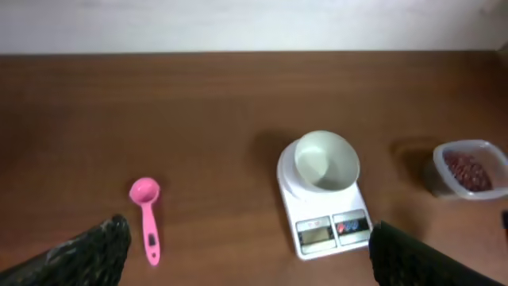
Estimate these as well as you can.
Query: How big is the sideways gap from the hand to the scale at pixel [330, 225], and which way?
Result: Right by 138 mm.
Query: Where does the pink scoop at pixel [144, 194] sit, left or right, with respect to the gripper?
Result: Left.
Query: How far is it, along the gripper's heading, from the fingertips to the scale?
Result: 283 mm.
Query: How far forward is the pink scoop, measured from the fingertips along where the gripper points?
Result: 299 mm.
